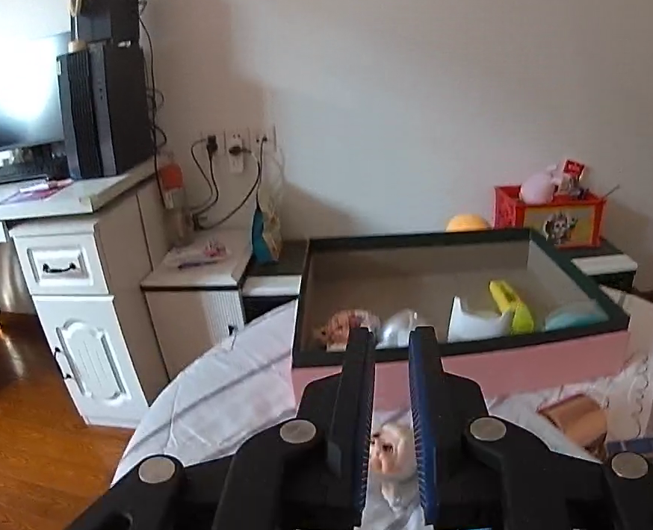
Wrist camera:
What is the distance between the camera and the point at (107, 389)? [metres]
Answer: ~1.223 m
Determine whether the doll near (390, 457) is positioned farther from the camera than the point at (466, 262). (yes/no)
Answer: No
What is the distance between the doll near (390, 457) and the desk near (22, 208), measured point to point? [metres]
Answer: ~1.147 m
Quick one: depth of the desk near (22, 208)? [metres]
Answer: ~1.010 m
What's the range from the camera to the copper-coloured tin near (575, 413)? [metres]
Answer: ~0.263 m
